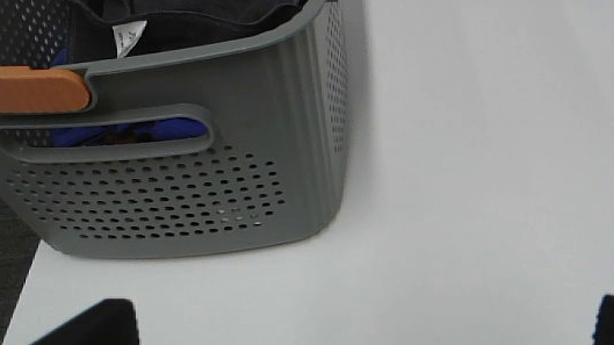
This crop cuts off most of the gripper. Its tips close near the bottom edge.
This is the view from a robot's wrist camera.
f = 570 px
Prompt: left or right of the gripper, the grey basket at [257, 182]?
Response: left

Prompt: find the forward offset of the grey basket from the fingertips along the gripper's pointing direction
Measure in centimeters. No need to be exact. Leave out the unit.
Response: 25

